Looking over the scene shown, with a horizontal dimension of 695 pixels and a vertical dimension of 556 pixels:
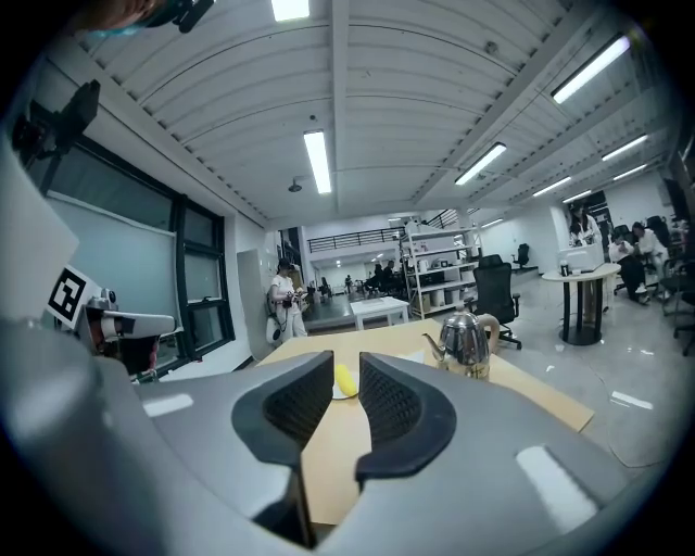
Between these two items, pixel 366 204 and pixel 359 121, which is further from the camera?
pixel 366 204

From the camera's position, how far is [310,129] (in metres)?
1.497

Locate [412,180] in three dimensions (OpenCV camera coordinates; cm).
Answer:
(124.4, -177.9, 287.5)

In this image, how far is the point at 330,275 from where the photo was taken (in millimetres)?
5002

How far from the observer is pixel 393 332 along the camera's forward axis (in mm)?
904

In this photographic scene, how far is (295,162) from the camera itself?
6.571 feet

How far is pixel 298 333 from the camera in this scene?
2.432m

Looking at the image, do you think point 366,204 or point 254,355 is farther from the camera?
point 366,204

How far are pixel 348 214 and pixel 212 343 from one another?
3.648 metres

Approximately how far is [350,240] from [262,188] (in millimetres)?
2920

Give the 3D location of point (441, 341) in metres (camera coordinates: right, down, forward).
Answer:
(0.253, 0.193, 0.394)

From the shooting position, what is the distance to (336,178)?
7.701ft

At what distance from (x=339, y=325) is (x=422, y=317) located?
1753 mm

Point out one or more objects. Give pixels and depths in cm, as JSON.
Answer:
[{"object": "corn cob", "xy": [343, 383], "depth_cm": 43.6}]

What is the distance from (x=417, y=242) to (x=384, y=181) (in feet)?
4.729

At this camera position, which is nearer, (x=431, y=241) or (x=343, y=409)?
(x=343, y=409)

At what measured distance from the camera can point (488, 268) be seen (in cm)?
170.4

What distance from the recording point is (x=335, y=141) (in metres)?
1.622
